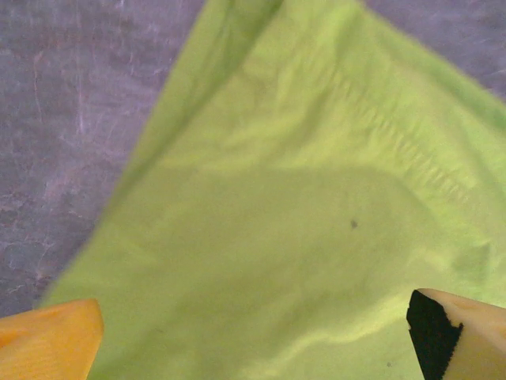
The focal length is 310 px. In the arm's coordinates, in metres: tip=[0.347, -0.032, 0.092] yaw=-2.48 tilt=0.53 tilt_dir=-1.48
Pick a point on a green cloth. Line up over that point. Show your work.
Green cloth: pixel (315, 176)
Going straight down, the gripper lands at: (211, 252)
Error right in the picture ≈ 0.062 m
Error up in the picture ≈ 0.042 m
Picture right, in the arm's axes = (cos(yaw), sin(yaw)) = (cos(-2.48), sin(-2.48)) = (-0.789, -0.614)
Picture up, in the arm's axes = (-sin(yaw), cos(yaw)) = (0.614, -0.789)
Move = error right × picture right + error up × picture up = 0.062 × (-0.789, -0.614) + 0.042 × (0.614, -0.789) = (-0.023, -0.071) m
Goal = tip + move = (0.347, -0.032) + (-0.023, -0.071) = (0.324, -0.103) m
Distance to move = √((-0.023)² + (-0.071)²) = 0.075 m
Lined up before the move (within 0.02 m)? 0.075 ≥ 0.02, so no
